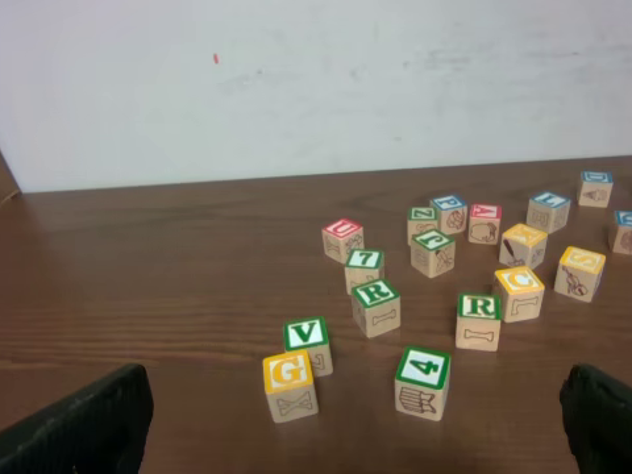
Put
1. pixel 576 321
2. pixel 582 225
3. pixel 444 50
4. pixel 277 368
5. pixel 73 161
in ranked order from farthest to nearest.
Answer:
1. pixel 73 161
2. pixel 444 50
3. pixel 582 225
4. pixel 576 321
5. pixel 277 368

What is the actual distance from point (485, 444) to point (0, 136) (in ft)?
2.418

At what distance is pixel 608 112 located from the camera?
1.761 ft

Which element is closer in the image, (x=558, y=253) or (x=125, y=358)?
(x=125, y=358)

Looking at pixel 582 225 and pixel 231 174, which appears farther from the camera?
pixel 231 174

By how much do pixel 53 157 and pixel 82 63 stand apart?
15.5 centimetres

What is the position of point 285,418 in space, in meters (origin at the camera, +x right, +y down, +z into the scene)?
(-0.019, 0.116, 0.277)

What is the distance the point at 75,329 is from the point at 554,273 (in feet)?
1.405

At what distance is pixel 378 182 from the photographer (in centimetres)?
57.9

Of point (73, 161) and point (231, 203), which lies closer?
point (231, 203)

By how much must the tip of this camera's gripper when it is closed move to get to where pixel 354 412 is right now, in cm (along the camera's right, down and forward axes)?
(1.9, 8.1, 18.2)

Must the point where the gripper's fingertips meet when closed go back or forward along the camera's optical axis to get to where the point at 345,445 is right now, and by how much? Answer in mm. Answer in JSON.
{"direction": "forward", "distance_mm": 164}

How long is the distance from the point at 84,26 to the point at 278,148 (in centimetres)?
28.0

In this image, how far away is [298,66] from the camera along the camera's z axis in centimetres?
55.3

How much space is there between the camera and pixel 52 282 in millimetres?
464

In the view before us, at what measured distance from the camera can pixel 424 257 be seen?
38.0cm

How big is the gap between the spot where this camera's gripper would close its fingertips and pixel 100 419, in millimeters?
49

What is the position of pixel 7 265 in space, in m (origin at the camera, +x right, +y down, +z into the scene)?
(-0.345, 0.032, 0.506)

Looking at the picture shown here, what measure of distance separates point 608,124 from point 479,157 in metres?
0.175

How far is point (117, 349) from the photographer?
361mm

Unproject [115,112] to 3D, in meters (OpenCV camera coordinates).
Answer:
(-0.276, -0.172, 0.613)

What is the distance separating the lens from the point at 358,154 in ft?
1.985

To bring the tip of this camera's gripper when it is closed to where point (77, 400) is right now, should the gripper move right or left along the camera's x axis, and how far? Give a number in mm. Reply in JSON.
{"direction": "left", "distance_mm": 49}

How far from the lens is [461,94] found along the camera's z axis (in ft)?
1.794

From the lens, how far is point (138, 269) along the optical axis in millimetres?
464

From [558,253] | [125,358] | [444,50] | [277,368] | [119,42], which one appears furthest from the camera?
[119,42]

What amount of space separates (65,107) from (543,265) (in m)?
0.638
